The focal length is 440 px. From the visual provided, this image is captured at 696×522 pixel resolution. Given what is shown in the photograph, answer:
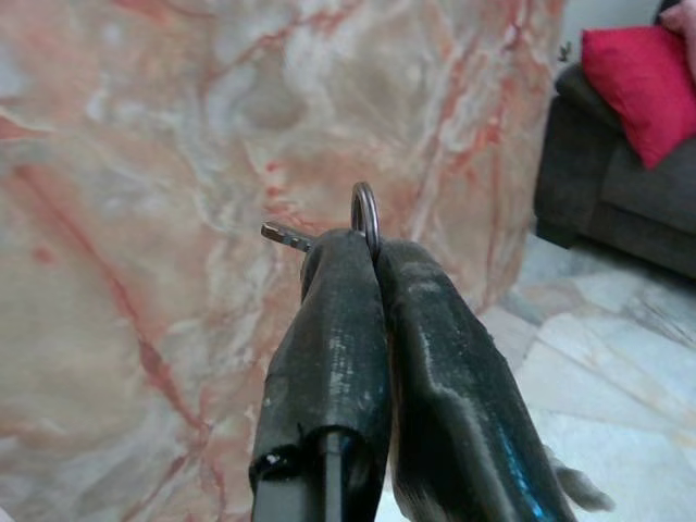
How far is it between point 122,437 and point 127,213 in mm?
210

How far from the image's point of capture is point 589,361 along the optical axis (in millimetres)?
1064

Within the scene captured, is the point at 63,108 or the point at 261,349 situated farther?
the point at 261,349

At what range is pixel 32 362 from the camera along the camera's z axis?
313 mm

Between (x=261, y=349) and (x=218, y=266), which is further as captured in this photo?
(x=261, y=349)

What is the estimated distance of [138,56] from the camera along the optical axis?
0.29 m

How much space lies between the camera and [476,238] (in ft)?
2.46

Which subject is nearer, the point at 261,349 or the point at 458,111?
the point at 261,349

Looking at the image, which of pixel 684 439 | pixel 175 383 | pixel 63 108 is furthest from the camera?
pixel 684 439

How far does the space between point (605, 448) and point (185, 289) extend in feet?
3.01

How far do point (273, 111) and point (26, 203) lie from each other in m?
0.19

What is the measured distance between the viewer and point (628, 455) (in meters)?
0.87

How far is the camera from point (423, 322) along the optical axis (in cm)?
6.3

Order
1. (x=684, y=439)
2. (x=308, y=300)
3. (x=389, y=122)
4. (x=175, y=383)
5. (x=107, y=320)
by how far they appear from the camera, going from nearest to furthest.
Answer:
(x=308, y=300) < (x=107, y=320) < (x=175, y=383) < (x=389, y=122) < (x=684, y=439)

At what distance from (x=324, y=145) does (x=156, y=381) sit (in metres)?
0.27

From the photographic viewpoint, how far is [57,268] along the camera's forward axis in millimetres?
302

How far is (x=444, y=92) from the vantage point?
0.53 metres

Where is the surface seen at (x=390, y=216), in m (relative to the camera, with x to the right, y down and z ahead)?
(0.056, -0.046, 0.549)

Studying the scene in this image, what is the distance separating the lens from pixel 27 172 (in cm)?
27.0

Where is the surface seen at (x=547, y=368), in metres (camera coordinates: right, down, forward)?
(0.490, 0.279, 1.055)

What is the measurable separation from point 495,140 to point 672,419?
753 millimetres

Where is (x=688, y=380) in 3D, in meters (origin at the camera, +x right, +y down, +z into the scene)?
(0.796, 0.294, 1.005)

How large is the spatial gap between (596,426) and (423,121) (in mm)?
796
